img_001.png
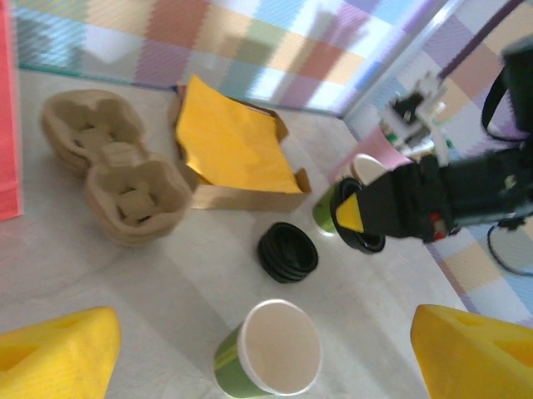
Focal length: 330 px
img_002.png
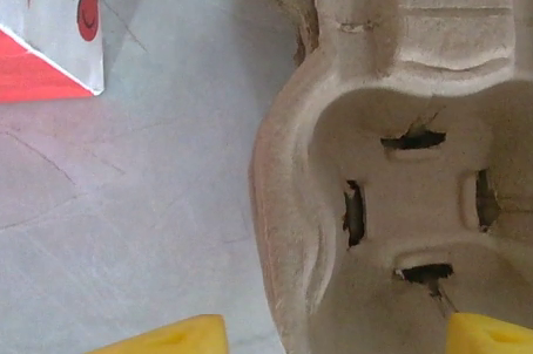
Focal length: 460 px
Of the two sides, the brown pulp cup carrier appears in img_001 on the left.
